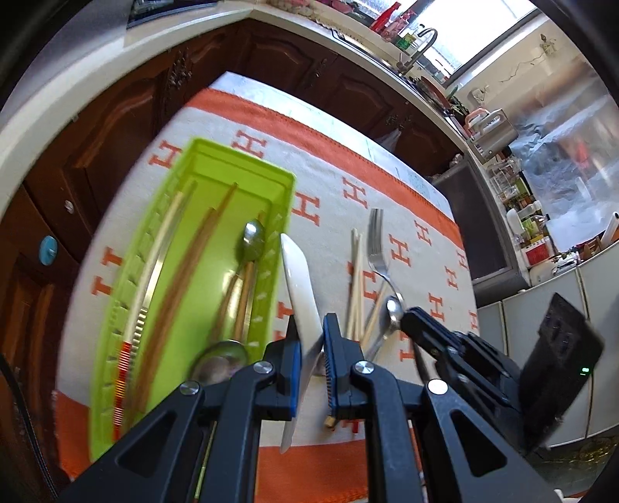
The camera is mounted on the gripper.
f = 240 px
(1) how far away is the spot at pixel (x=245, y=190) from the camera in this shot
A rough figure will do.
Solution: The depth is 0.25 m.
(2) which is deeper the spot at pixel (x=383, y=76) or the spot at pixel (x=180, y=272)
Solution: The spot at pixel (x=383, y=76) is more distant.
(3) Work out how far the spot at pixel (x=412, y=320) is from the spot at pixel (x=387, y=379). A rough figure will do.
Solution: roughly 0.11 m
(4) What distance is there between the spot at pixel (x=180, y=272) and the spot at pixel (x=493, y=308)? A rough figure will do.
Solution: It comes to 0.92 m.
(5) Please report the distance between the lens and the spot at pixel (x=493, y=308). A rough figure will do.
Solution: The camera is 0.65 m from the spot at pixel (x=493, y=308).
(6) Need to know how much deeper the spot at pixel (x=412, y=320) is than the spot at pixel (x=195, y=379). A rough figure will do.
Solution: Roughly 0.02 m.
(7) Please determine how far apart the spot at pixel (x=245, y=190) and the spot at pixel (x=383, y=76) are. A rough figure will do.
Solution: Roughly 0.80 m in a straight line.
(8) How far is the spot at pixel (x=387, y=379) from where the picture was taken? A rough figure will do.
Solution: It's roughly 0.07 m from the lens.
